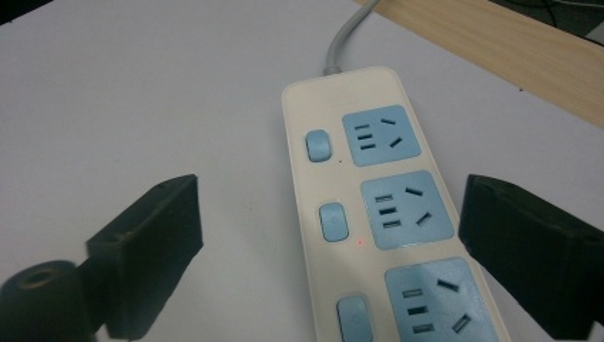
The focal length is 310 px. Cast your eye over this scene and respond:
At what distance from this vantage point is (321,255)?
5.32 inches

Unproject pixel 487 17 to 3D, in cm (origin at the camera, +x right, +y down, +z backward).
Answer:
(15.8, -12.9, -26.0)

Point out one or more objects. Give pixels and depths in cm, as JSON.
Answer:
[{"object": "small red light", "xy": [359, 242], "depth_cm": 13.5}, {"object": "strip", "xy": [399, 207], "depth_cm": 14.0}]

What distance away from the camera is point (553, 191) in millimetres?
165

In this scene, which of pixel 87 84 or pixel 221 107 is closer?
pixel 221 107

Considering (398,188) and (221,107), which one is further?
(221,107)

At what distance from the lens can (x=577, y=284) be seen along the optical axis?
2.42 inches

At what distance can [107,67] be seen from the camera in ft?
0.895

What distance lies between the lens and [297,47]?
0.819ft

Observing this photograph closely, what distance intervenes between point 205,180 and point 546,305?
175mm

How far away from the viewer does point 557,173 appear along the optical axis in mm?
169

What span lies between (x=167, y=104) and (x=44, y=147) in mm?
98

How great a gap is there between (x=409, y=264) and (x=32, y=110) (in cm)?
31.4

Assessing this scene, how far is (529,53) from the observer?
0.236m

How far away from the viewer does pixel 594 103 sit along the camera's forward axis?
0.207m

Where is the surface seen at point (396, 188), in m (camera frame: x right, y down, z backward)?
(0.045, 0.009, -0.145)

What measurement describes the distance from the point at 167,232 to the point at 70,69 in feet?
0.961

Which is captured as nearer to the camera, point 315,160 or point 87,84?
point 315,160
